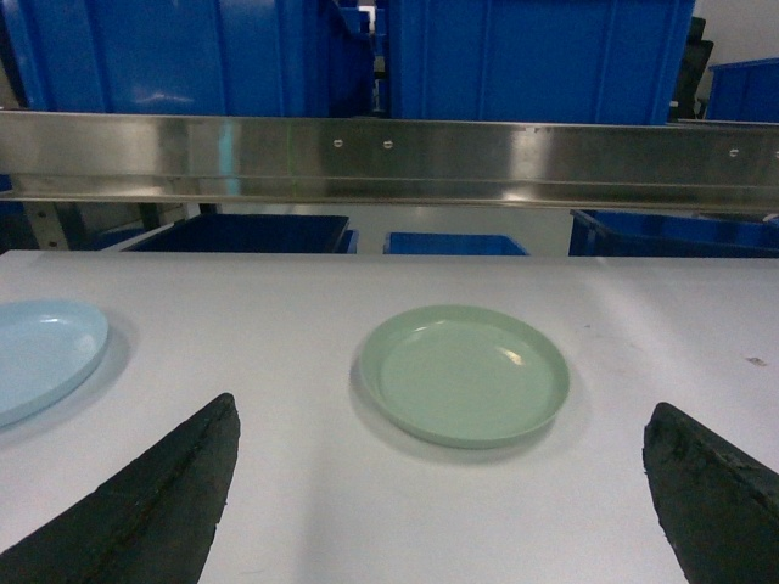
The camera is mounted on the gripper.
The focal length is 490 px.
If I wanted my jaws lined up with the pale green plate at (x=463, y=374), how far would I slide sideways in cm? Round it. Format: JSON Count left as positive.
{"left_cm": -5}
Would the gripper still be short of the pale green plate at (x=463, y=374) after advancing 20 cm in the direction it points? Format: JSON
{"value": true}
